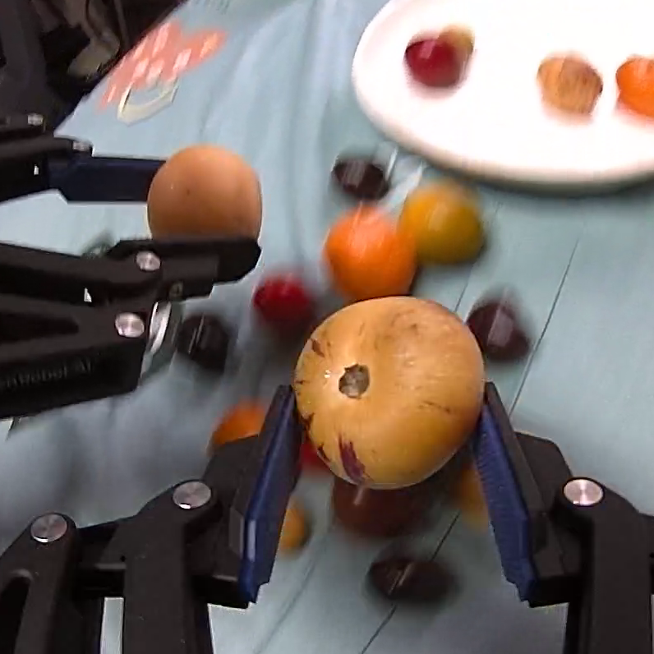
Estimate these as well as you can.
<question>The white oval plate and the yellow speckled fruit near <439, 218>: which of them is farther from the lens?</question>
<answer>The white oval plate.</answer>
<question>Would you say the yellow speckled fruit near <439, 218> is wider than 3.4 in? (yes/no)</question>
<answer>No.</answer>
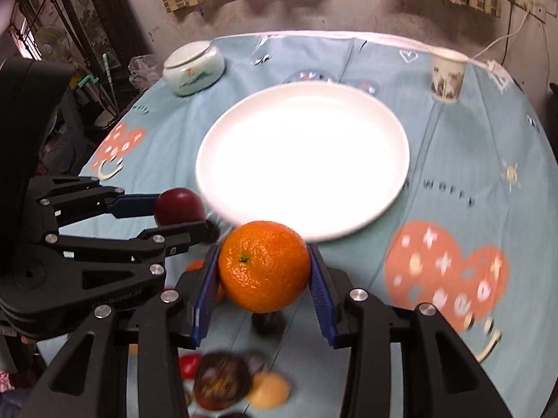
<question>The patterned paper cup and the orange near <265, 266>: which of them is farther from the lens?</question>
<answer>The patterned paper cup.</answer>
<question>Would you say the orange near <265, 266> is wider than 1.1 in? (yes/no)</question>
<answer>Yes.</answer>
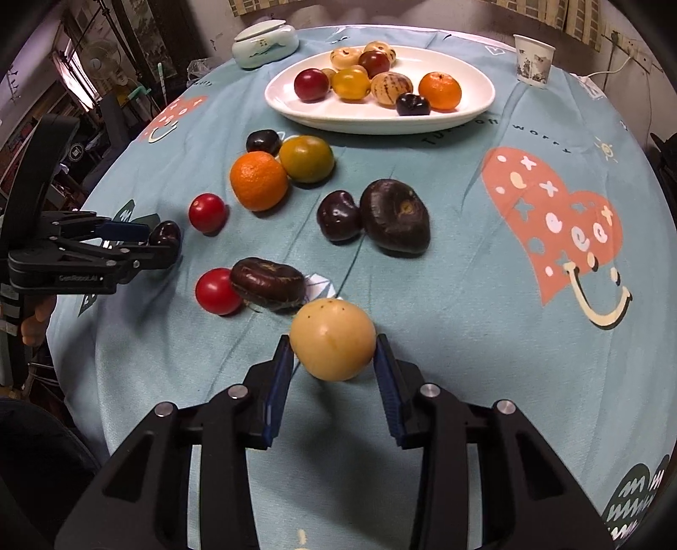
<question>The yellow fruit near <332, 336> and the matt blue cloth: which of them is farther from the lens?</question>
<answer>The matt blue cloth.</answer>
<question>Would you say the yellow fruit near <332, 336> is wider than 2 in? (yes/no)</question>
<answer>No.</answer>
